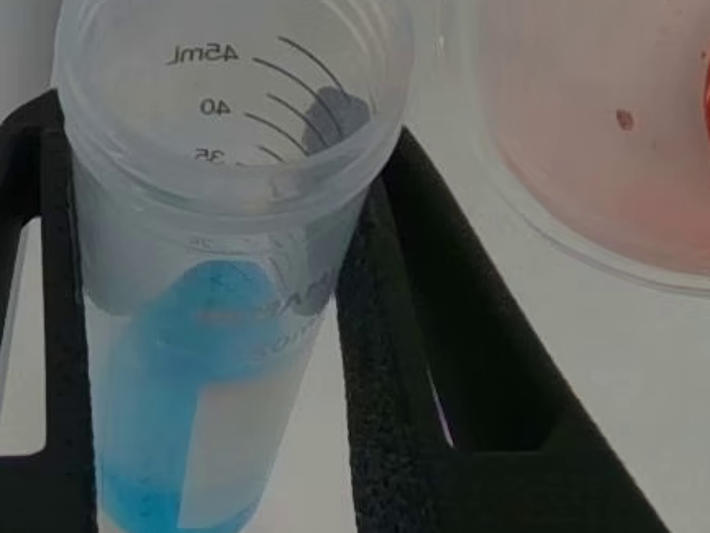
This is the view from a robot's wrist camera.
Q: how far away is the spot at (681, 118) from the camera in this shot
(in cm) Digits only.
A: 24.6
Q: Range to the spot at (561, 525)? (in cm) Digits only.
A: 7.8
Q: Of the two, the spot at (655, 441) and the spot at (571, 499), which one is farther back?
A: spot at (655, 441)
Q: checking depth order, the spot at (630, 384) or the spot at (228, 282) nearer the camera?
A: spot at (228, 282)
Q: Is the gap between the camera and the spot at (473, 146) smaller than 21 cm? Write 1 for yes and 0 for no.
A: 0
